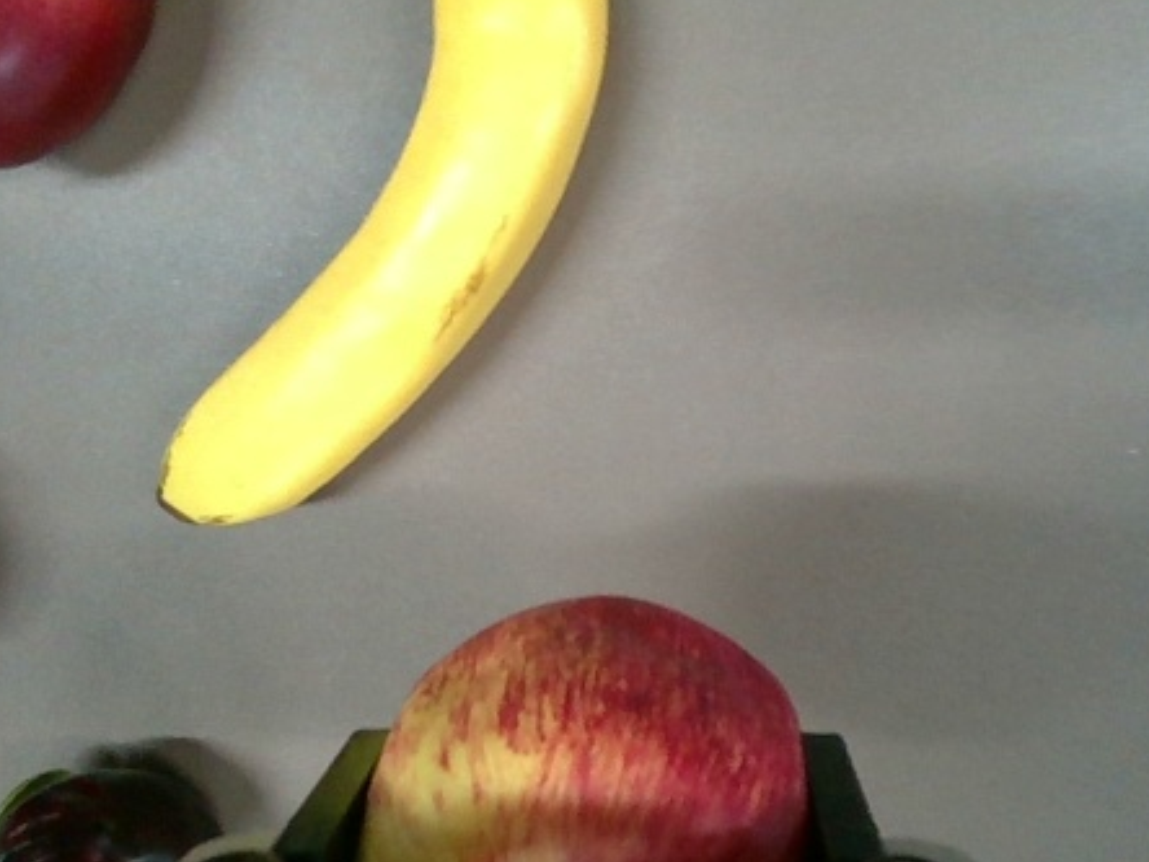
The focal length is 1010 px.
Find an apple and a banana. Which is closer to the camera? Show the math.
Apple: at (583, 855), depth ≈ 12.1 cm
Banana: at (456, 221), depth ≈ 21.8 cm
Depths: 12.1 < 21.8
Answer: apple
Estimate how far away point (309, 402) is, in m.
0.231
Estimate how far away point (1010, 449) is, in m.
0.258
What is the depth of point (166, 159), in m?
0.259
